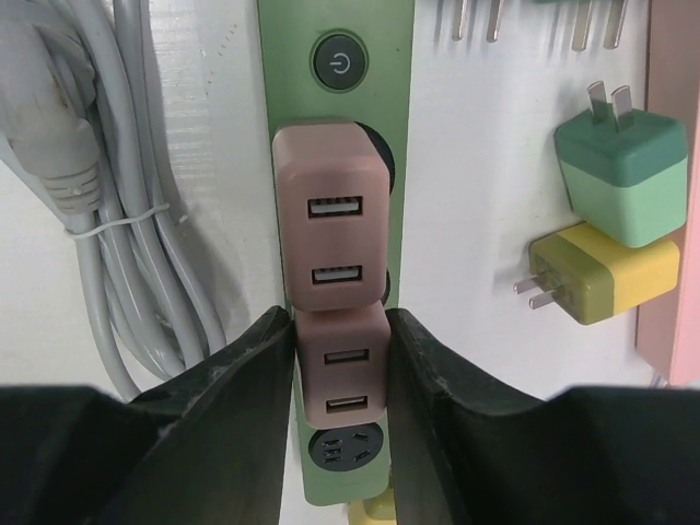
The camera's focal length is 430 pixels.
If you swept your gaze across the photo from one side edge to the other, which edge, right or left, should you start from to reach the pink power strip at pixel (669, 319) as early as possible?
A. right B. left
A. right
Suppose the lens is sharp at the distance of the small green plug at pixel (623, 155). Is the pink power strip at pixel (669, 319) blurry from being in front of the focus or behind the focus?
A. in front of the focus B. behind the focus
B. behind the focus
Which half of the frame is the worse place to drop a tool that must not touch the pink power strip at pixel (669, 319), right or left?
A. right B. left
A. right
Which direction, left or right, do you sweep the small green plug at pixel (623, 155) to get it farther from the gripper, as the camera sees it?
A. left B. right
B. right
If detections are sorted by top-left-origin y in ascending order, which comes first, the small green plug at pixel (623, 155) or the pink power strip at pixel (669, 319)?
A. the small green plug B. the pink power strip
A. the small green plug
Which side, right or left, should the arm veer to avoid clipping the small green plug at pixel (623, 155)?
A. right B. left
B. left
